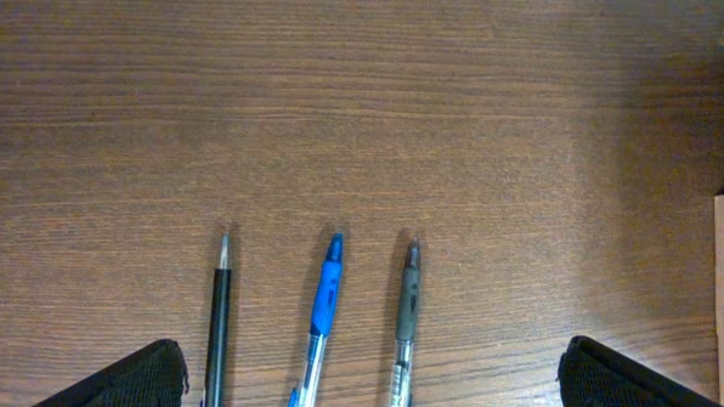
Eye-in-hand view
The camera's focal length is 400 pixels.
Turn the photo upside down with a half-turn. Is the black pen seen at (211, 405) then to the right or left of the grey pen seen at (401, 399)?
Right.
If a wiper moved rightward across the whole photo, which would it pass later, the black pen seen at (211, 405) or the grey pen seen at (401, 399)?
The grey pen.
